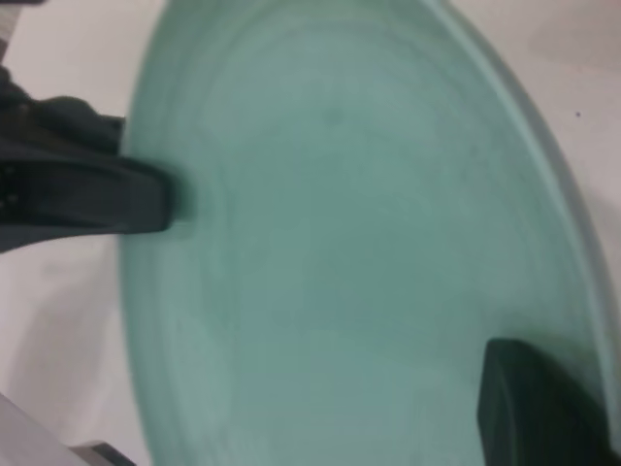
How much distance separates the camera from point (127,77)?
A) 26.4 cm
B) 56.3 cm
B) 56.3 cm
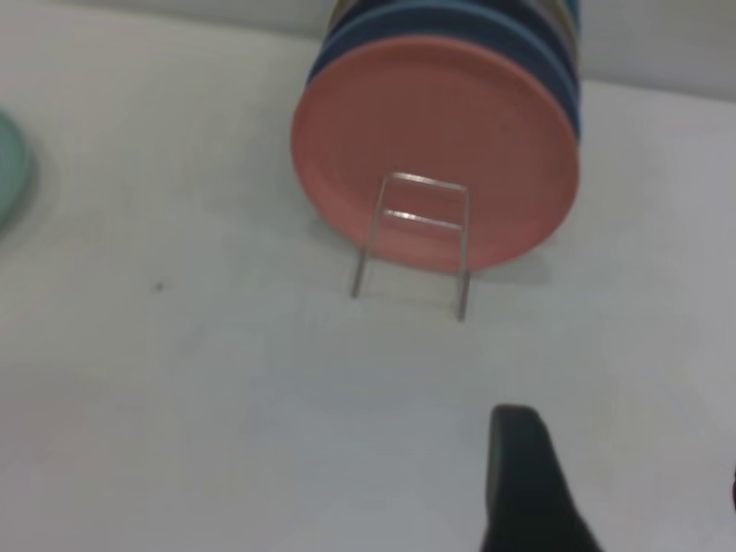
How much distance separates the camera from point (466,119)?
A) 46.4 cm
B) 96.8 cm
A) 46.4 cm
